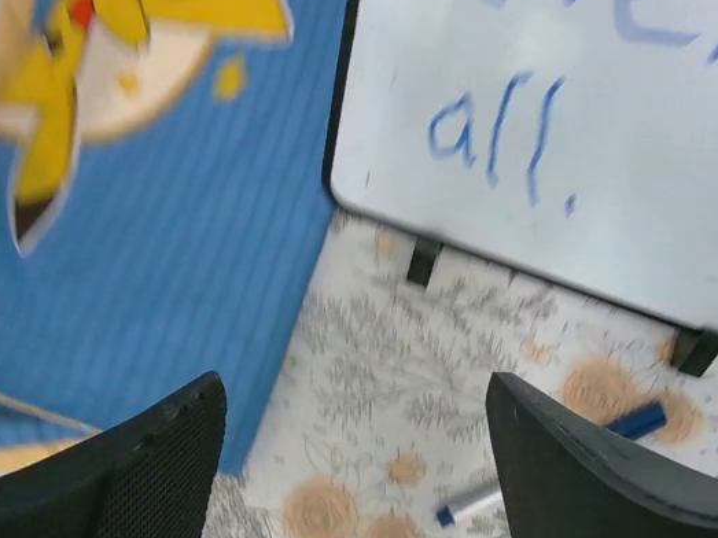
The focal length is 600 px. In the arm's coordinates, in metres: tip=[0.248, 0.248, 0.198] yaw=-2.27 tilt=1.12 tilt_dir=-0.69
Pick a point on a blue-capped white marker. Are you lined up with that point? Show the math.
Blue-capped white marker: pixel (477, 501)
Going straight down, the gripper lands at: (370, 430)
Gap right in the picture ≈ 0.058 m
Gap up in the picture ≈ -0.040 m
Picture right, in the arm's axes = (cos(yaw), sin(yaw)) = (cos(-2.27), sin(-2.27)) = (-0.644, -0.765)
Picture up, in the arm's axes = (-sin(yaw), cos(yaw)) = (0.765, -0.644)
Move = gap right × picture right + gap up × picture up = 0.058 × (-0.644, -0.765) + (-0.040) × (0.765, -0.644) = (-0.068, -0.019) m
New position = tip + move = (0.248, 0.248) + (-0.068, -0.019) = (0.180, 0.229) m
Distance to move = √((-0.068)² + (-0.019)²) = 0.071 m
Lined up (within 0.02 m)? 0.071 ≥ 0.02, so no
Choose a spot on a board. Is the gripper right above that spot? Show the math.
Board: pixel (625, 184)
Going straight down, the gripper lands at: (370, 430)
Gap right in the picture ≈ 0.123 m
Gap up in the picture ≈ 0.109 m
Picture right, in the arm's axes = (cos(yaw), sin(yaw)) = (cos(-2.27), sin(-2.27)) = (-0.644, -0.765)
Picture up, in the arm's axes = (-sin(yaw), cos(yaw)) = (0.765, -0.644)
Move = gap right × picture right + gap up × picture up = 0.123 × (-0.644, -0.765) + 0.109 × (0.765, -0.644) = (0.004, -0.164) m
New position = tip + move = (0.248, 0.248) + (0.004, -0.164) = (0.252, 0.084) m
Distance to move = √(0.004² + (-0.164)²) = 0.164 m
Lined up (within 0.02 m)? 0.164 ≥ 0.02, so no
